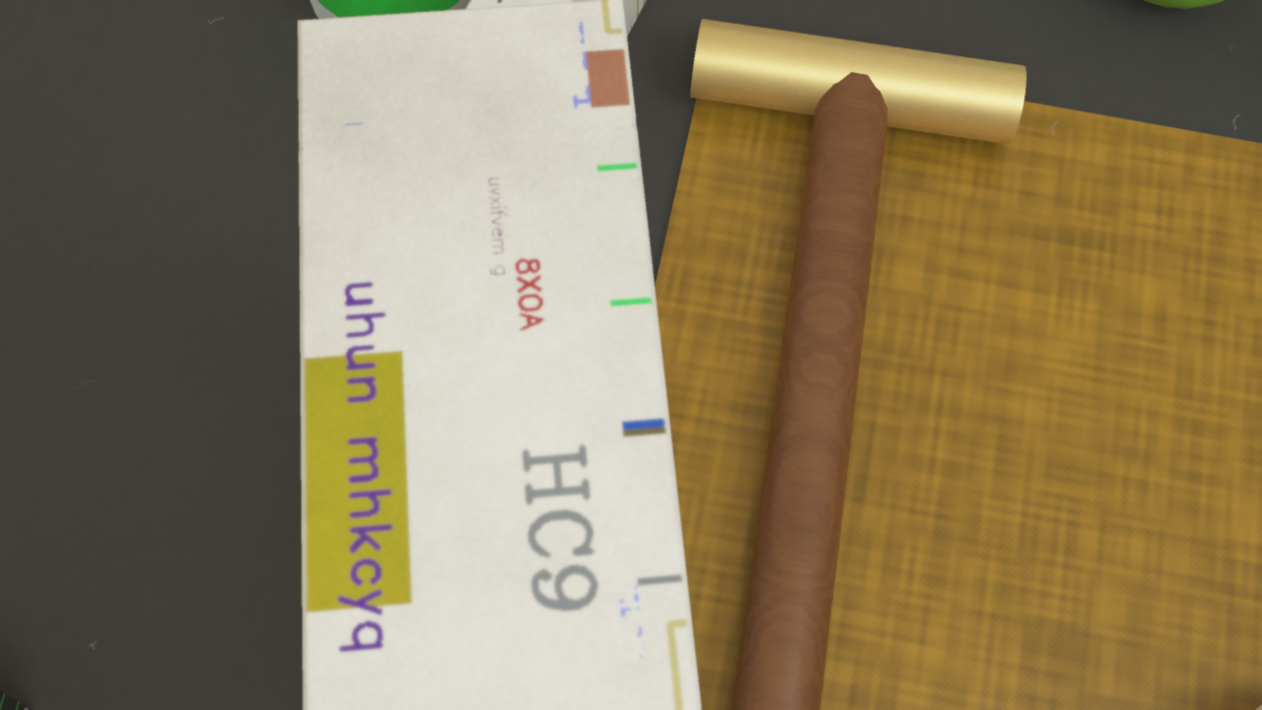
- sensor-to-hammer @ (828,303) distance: 487 mm
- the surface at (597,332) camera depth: 267 mm
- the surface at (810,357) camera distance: 480 mm
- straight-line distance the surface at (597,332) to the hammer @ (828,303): 230 mm
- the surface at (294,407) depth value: 500 mm
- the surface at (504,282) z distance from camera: 271 mm
